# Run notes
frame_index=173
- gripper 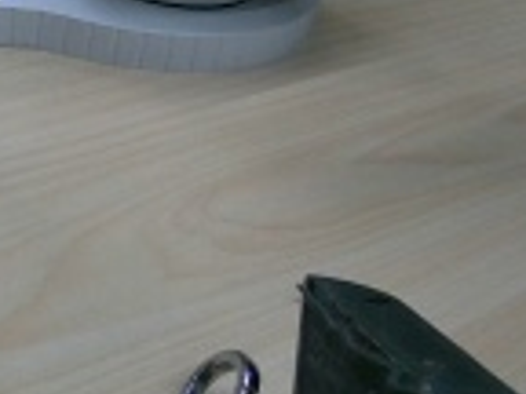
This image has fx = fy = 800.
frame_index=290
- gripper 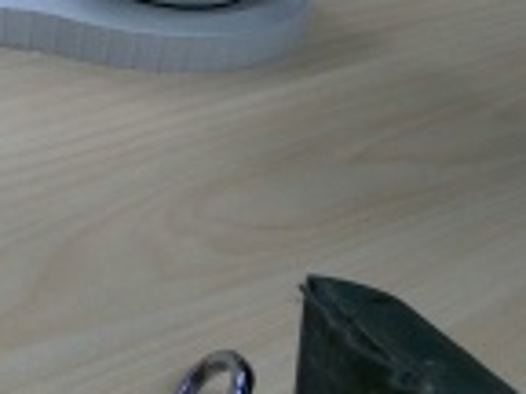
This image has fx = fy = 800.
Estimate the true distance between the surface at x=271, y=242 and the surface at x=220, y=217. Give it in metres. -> 0.017 m
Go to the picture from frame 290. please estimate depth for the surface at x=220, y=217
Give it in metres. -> 0.242 m
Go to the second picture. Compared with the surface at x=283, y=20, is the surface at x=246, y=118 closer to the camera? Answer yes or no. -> yes
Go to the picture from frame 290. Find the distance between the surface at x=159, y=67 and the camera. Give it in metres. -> 0.307 m
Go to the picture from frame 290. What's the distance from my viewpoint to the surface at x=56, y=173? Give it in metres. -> 0.236 m
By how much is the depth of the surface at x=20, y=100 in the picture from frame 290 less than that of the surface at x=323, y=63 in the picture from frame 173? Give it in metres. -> 0.082 m
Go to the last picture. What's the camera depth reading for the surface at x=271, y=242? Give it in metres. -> 0.238 m
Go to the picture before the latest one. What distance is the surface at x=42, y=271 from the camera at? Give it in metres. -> 0.199 m
